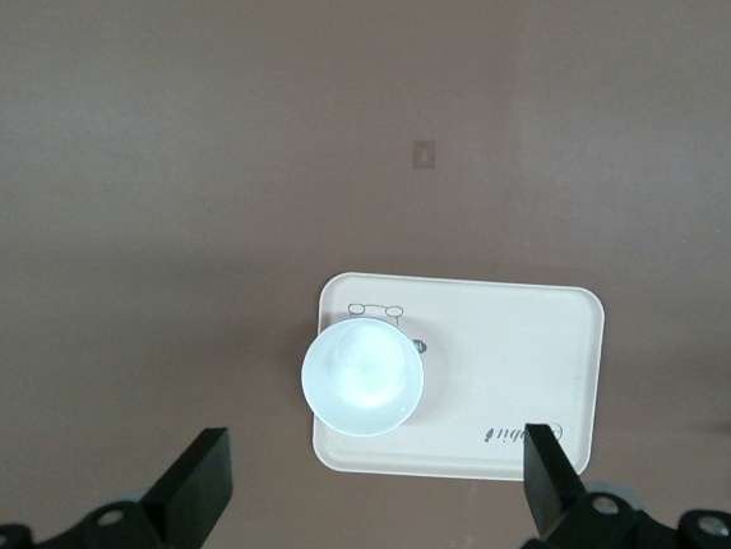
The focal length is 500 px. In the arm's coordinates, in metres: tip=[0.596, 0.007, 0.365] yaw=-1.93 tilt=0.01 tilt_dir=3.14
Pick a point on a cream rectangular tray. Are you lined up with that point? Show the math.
Cream rectangular tray: at (509, 372)
Where the gripper would land: (400, 273)
Offset right in the image ≈ 0.117 m
Offset up in the image ≈ -0.111 m
Image right, in the arm's axes = (cos(yaw), sin(yaw)) = (cos(-1.93), sin(-1.93)) = (-0.352, -0.936)
Image up, in the arm's axes = (-sin(yaw), cos(yaw)) = (0.936, -0.352)
Move = offset right × image right + offset up × image up = 0.117 × (-0.352, -0.936) + (-0.111) × (0.936, -0.352) = (-0.145, -0.070) m
Goal = tip + move = (0.596, 0.007) + (-0.145, -0.070) = (0.451, -0.063) m
Length of the move = √((-0.145)² + (-0.070)²) = 0.161 m
Lined up (within 0.02 m)? 0.161 ≥ 0.02, so no
